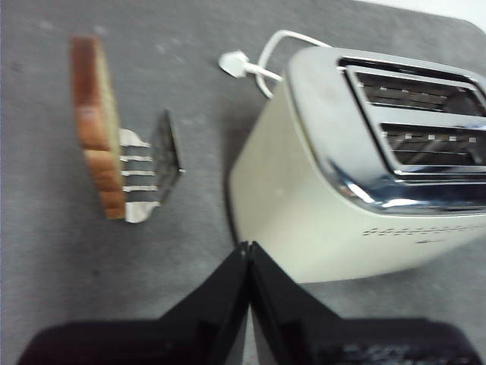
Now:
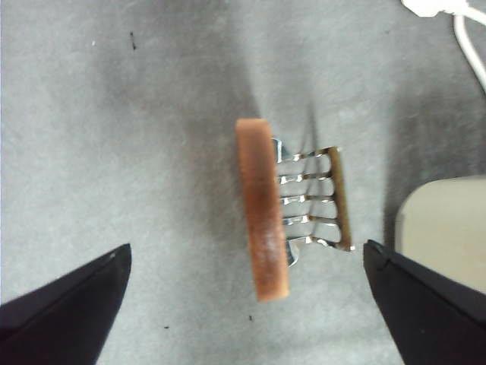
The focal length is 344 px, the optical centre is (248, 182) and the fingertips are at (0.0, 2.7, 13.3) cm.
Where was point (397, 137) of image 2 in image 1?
[227, 138]
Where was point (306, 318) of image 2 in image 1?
[154, 272]
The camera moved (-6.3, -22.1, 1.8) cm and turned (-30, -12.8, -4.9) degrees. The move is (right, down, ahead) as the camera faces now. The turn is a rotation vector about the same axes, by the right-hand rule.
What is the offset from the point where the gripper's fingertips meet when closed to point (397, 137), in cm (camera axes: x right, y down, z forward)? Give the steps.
Match in image 1: (227, 138)
Lens distortion: small
With the camera's turn undone = (227, 138) rotated by (30, 12.8, 4.9) degrees = (325, -81)
Parallax in y = -81 − 137 = -218 px
Pixels from centre = -81 − 182 = -263 px
Depth = (focal length × move down − pixels from centre × move ahead) / parallax = (344 × (-22.1) − (-263) × 1.8) / (-218) = (-7602.4 − (-473.4)) / (-218) = -7129 / (-218) = 32.7 cm
Right of the camera = (x − centre x) × depth / focal length = (397 − 248) × 32.7 / 344 = 14.2 cm
Down from the camera = (y − centre y) × depth / focal length = (137 − 182) × 32.7 / 344 = -4.3 cm
Offset = (right, down, depth) − fingertips = (14.2, -4.3, 32.7) − (0.0, 2.7, 13.3) = (14.2, -7.0, 19.4) cm
Between the fingers? no
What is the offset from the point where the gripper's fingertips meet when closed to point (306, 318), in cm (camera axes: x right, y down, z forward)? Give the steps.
Match in image 1: (154, 272)
Lens distortion: small
With the camera's turn undone = (154, 272) rotated by (30, 12.8, 4.9) degrees = (235, 82)
Parallax in y = 82 − 318 = -236 px
Pixels from centre = 82 − 182 = -100 px
Depth = (focal length × move down − pixels from centre × move ahead) / parallax = (344 × (-22.1) − (-100) × 1.8) / (-236) = (-7602.4 − (-180)) / (-236) = -7422.4 / (-236) = 31.5 cm
Right of the camera = (x − centre x) × depth / focal length = (306 − 248) × 31.5 / 344 = 5.3 cm
Down from the camera = (y − centre y) × depth / focal length = (318 − 182) × 31.5 / 344 = 12.5 cm
Offset = (right, down, depth) − fingertips = (5.3, 12.5, 31.5) − (0.0, 2.7, 13.3) = (5.3, 9.8, 18.2) cm
Between the fingers? no
